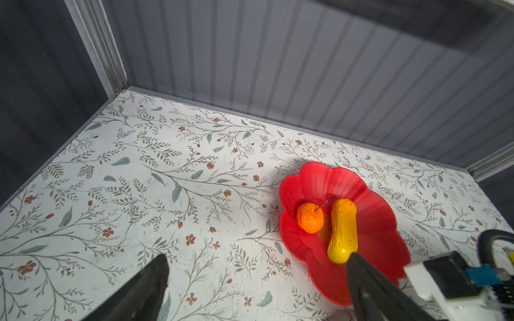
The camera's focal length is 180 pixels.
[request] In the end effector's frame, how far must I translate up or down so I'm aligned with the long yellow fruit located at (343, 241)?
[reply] 6.8 inches down
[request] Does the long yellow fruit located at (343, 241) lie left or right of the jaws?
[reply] right
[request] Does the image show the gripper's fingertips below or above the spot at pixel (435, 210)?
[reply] below
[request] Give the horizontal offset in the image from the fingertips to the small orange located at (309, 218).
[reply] 3.8 inches to the right
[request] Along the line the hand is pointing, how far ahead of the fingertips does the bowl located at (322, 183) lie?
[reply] 11.0 inches
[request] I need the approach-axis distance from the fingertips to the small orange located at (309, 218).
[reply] 7.3 inches
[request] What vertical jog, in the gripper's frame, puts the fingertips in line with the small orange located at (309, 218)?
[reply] 5.9 inches down
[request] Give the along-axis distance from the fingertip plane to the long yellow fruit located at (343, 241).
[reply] 6.2 inches
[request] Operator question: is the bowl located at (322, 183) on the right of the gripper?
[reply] yes
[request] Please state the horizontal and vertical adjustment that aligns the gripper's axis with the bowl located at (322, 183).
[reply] 5.9 inches to the right, 5.6 inches down
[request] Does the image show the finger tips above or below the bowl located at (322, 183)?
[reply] below
